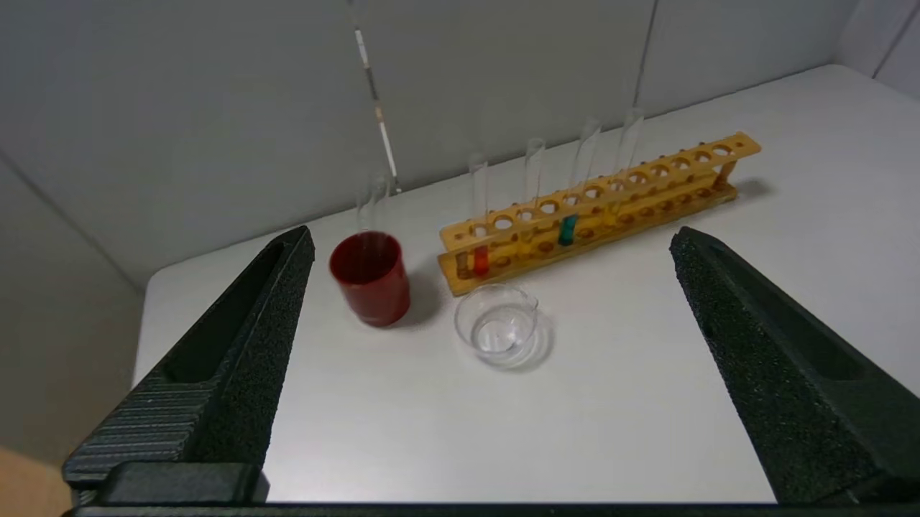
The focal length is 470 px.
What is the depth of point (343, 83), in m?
0.576
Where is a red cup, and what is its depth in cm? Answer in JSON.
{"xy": [365, 261], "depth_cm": 54.6}
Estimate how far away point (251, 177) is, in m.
0.623
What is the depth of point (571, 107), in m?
0.722
